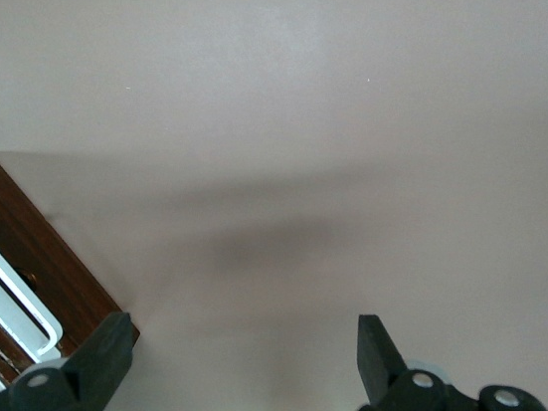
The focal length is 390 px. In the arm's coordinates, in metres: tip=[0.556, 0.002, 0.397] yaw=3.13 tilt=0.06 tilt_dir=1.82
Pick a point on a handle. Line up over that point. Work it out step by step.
Handle: at (4, 287)
Spot straight below the gripper: (256, 152)
Offset right in the picture: about -0.273 m
Offset up in the picture: about -0.117 m
Picture right, in the arm's axes = (cos(yaw), sin(yaw)) = (cos(3.13), sin(3.13)) = (-1.000, 0.012)
Picture up, in the arm's axes = (-sin(yaw), cos(yaw)) = (-0.012, -1.000)
Move = offset right * picture right + offset up * picture up = -0.273 * (-1.000, 0.012) + (-0.117) * (-0.012, -1.000) = (0.274, 0.114) m
New position = tip + move = (0.556, 0.002) + (0.274, 0.114) = (0.830, 0.116) m
Length of the move = sqrt(0.274^2 + 0.114^2) = 0.297 m
Lined up before moving (within 0.02 m)? 0.297 >= 0.02, so no
